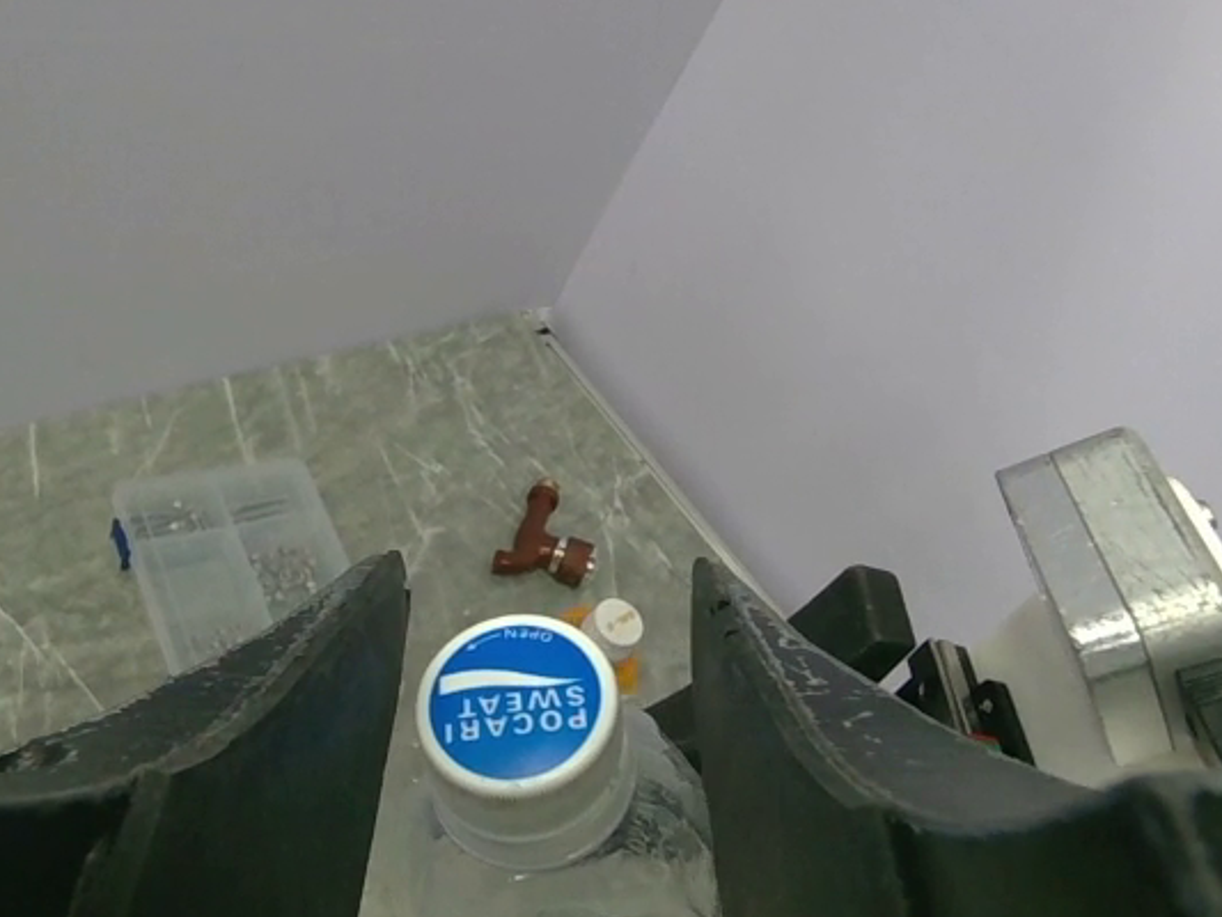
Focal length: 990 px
If you slide a card upward over the picture from the bottom, which of the white cap seen at (521, 732) or the bottle seen at (567, 904) disappears later?
A) the bottle
B) the white cap
-> B
If you cropped rows off the top of the photo one at a time, which of the bottle seen at (567, 904) or the white cap seen at (521, 732) would disappear first?
A) the bottle
B) the white cap
-> B
